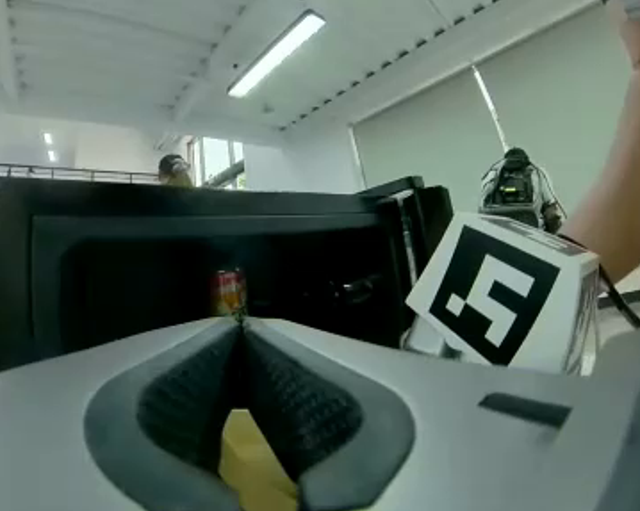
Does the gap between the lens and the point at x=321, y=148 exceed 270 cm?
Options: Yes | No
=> Yes
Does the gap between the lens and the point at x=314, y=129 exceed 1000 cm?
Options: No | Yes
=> No
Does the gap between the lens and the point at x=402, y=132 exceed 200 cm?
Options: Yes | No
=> Yes
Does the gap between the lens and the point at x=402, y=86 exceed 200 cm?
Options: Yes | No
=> Yes
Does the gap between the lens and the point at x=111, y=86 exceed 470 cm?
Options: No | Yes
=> No
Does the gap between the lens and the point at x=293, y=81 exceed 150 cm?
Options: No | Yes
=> Yes
